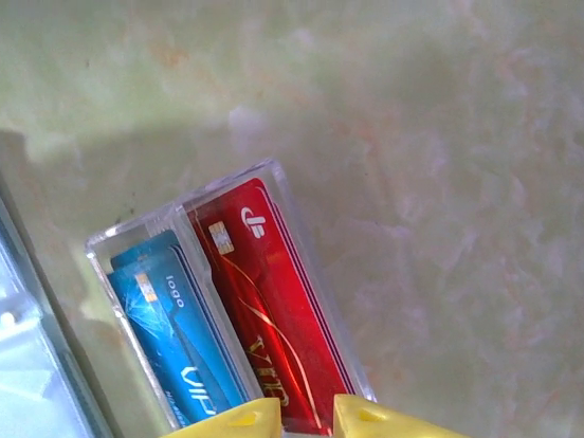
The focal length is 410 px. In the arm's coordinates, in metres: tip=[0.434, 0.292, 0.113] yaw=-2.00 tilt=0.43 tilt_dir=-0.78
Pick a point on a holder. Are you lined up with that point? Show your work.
Holder: pixel (2, 361)
Where the gripper would land: (284, 358)
Offset right in the picture ~ -0.112 m
Offset up in the picture ~ -0.007 m
Picture right, in the arm's axes = (cos(yaw), sin(yaw)) = (cos(-2.00), sin(-2.00)) = (-0.416, -0.909)
Picture up, in the arm's axes = (-sin(yaw), cos(yaw)) = (0.909, -0.416)
Move = offset right * picture right + offset up * picture up = -0.112 * (-0.416, -0.909) + (-0.007) * (0.909, -0.416) = (0.040, 0.105) m
Goal = tip + move = (0.434, 0.292) + (0.040, 0.105) = (0.474, 0.397) m
Distance to move = sqrt(0.040**2 + 0.105**2) = 0.112 m
Lined up (within 0.02 m)? 0.112 >= 0.02, so no
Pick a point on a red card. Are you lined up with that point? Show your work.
Red card: pixel (267, 296)
Where the gripper would land: (284, 358)
Offset right in the picture ~ -0.006 m
Offset up in the picture ~ 0.021 m
Picture right, in the arm's axes = (cos(yaw), sin(yaw)) = (cos(-2.00), sin(-2.00)) = (-0.416, -0.909)
Picture up, in the arm's axes = (-sin(yaw), cos(yaw)) = (0.909, -0.416)
Move = offset right * picture right + offset up * picture up = -0.006 * (-0.416, -0.909) + 0.021 * (0.909, -0.416) = (0.022, -0.003) m
Goal = tip + move = (0.434, 0.292) + (0.022, -0.003) = (0.456, 0.289) m
Distance to move = sqrt(0.022**2 + (-0.003)**2) = 0.022 m
Lined up (within 0.02 m)? 0.022 >= 0.02, so no
